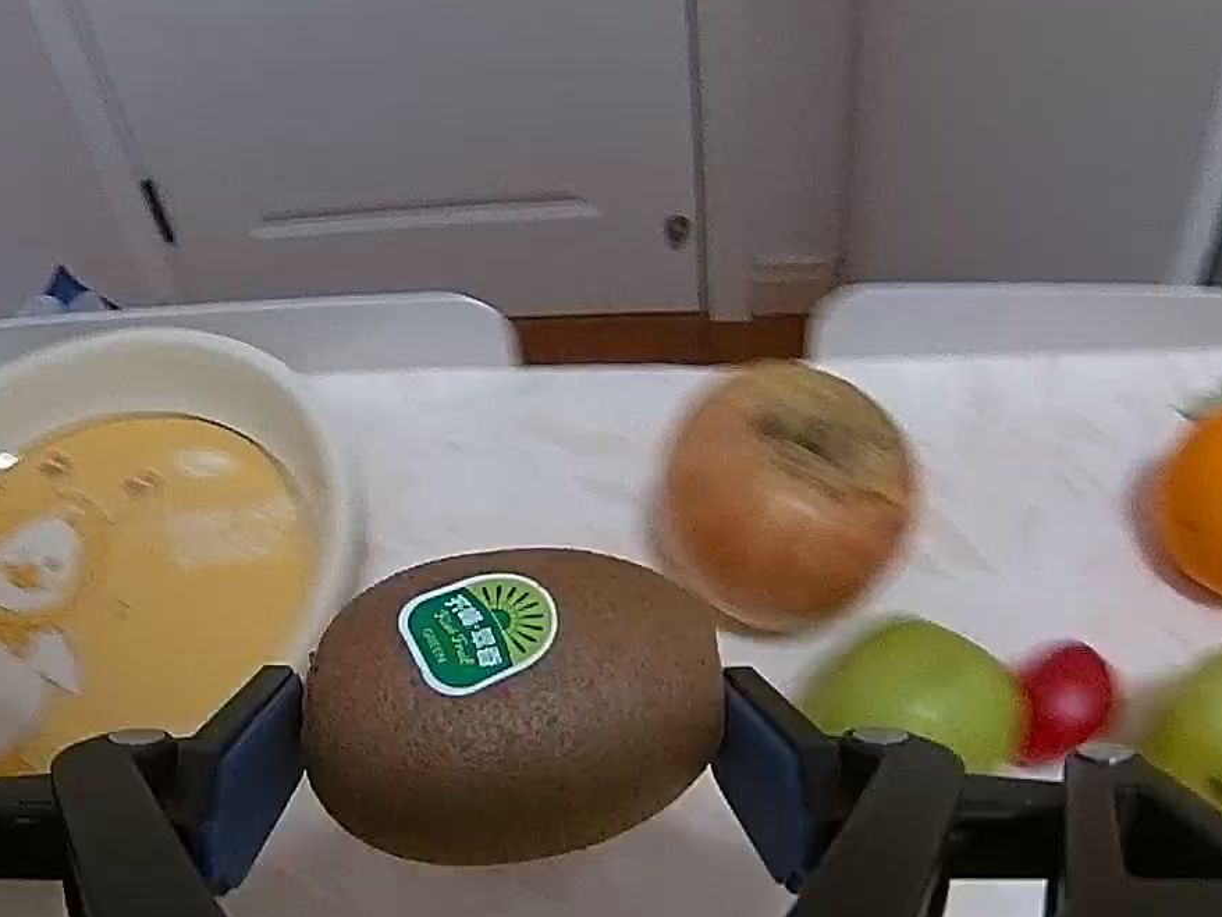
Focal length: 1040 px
> What width must the gripper clear to close on the kiwi? Measure in inches.
I'd estimate 2.1 inches.
> Depth to the white bowl, please. Measure in inches.
Around 14.0 inches.
> How far does the camera sit from the red tomato at (1069, 681)? Measure in inches.
The depth is 9.3 inches.
